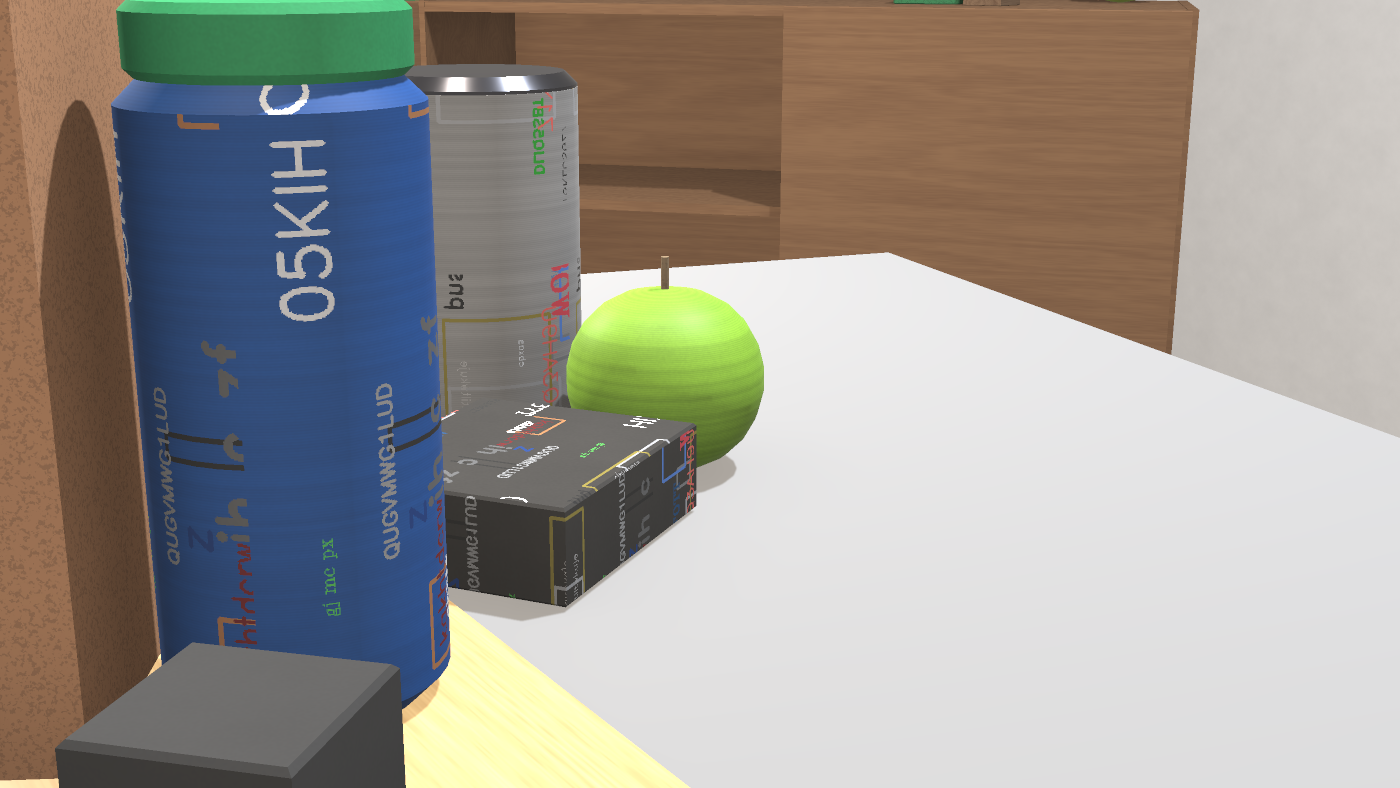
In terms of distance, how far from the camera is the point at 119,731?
0.258m

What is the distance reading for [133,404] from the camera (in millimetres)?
364

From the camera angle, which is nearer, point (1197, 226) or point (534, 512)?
point (534, 512)

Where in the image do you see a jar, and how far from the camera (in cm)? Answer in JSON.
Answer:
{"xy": [285, 327], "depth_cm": 31.4}

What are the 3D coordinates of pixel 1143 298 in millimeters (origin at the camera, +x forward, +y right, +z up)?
(1573, 425, 92)

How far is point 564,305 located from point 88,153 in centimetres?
21.0

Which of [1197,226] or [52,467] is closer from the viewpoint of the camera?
[52,467]

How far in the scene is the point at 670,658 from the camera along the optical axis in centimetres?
38.3

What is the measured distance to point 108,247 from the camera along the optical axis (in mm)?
346

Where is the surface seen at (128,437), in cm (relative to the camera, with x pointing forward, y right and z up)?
(35.9, -12.5, -1.0)

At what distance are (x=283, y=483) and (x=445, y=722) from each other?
0.066 meters

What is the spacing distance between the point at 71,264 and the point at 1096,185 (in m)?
1.344

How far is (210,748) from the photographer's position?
9.96 inches

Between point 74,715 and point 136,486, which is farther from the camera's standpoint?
point 136,486

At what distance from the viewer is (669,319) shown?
49.3cm

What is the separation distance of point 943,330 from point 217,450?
440 mm

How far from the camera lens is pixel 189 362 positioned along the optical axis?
31.7 centimetres

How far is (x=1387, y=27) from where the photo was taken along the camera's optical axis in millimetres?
2923
